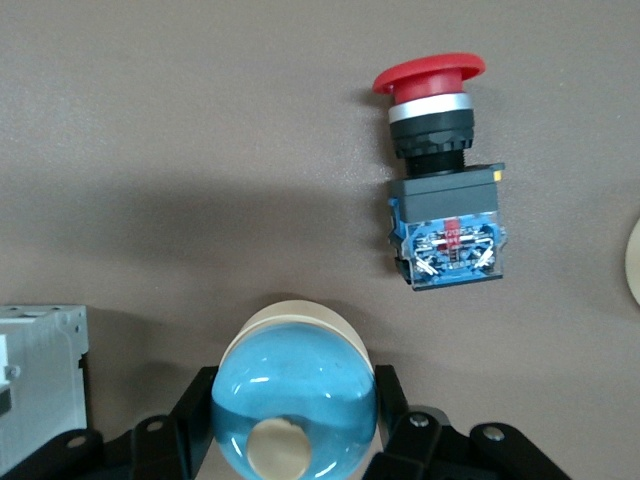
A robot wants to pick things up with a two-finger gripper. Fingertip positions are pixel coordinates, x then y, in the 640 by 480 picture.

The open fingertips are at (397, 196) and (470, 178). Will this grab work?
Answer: No

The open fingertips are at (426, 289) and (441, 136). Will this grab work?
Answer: No

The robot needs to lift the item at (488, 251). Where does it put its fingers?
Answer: [[354, 190], [510, 168]]

